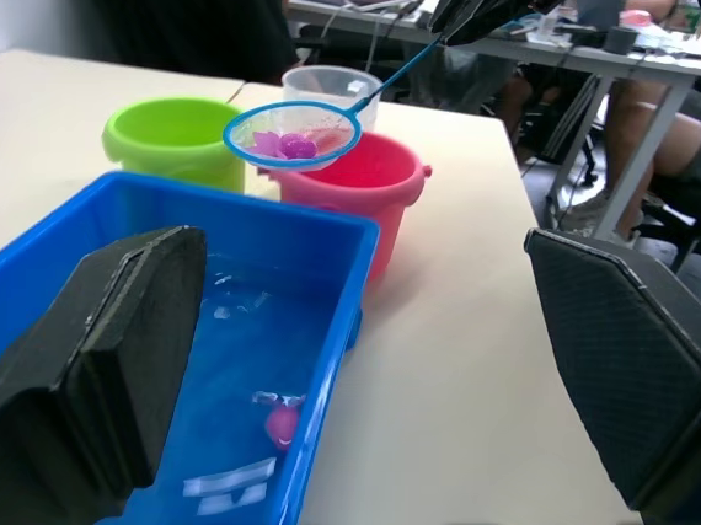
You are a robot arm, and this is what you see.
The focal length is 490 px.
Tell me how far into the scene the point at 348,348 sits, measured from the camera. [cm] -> approximately 30.7 centimetres
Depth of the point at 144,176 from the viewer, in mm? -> approximately 317 millimetres
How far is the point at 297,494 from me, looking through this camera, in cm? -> approximately 16.3 centimetres
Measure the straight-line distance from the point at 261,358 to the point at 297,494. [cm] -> approximately 12.6 centimetres
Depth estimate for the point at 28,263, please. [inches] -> approximately 9.9 inches
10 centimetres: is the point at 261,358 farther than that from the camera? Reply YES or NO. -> YES
